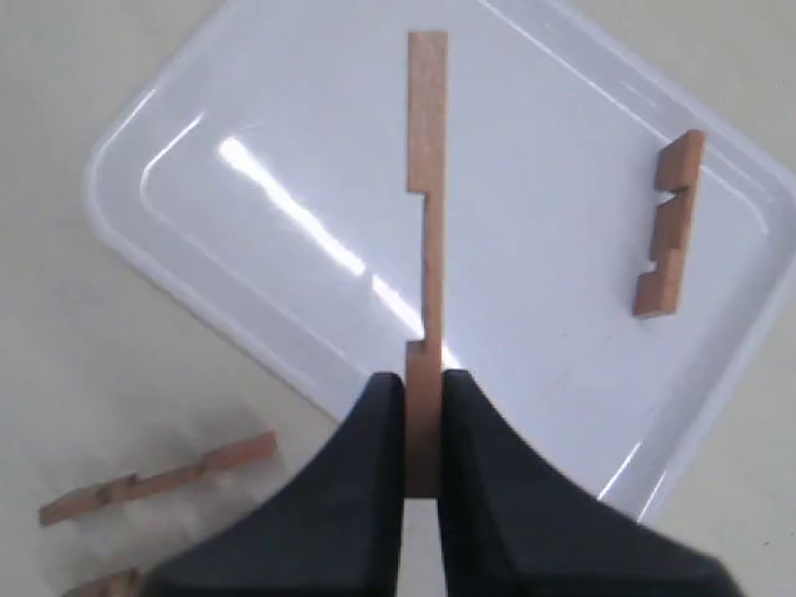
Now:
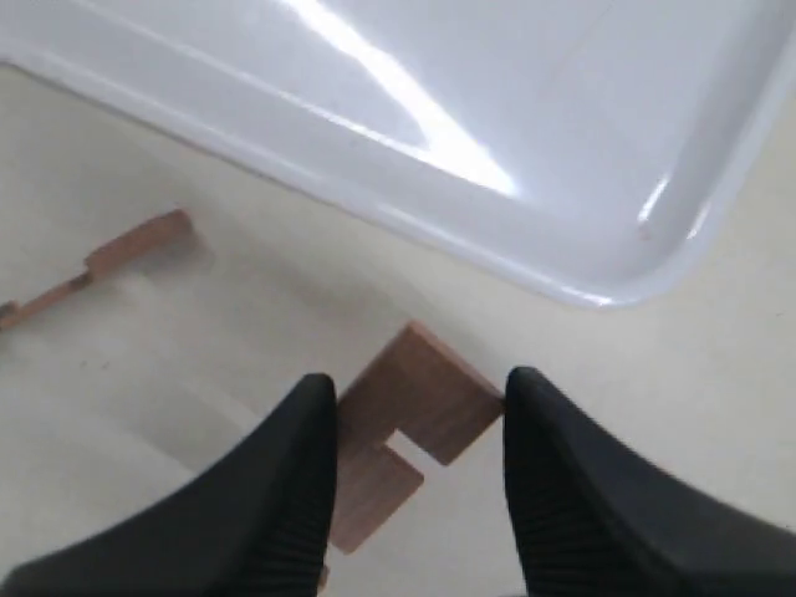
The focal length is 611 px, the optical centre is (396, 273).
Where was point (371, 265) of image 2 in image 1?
hidden
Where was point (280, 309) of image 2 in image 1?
hidden
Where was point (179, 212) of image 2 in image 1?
[271, 432]
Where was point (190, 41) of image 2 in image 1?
[315, 330]
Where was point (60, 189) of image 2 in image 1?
[201, 406]
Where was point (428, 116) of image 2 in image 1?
hidden
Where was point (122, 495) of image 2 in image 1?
out of view
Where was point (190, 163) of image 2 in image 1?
[291, 405]
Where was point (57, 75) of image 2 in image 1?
[228, 334]
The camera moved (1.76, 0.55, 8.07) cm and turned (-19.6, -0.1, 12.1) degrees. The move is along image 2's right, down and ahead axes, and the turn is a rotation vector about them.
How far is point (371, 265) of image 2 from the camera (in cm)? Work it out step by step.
Same point in image 1: hidden, so can't triangulate
Depth by eye ≈ 17.8 cm
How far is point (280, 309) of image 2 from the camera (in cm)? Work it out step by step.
Same point in image 1: hidden, so can't triangulate
Depth by eye ≈ 17.7 cm
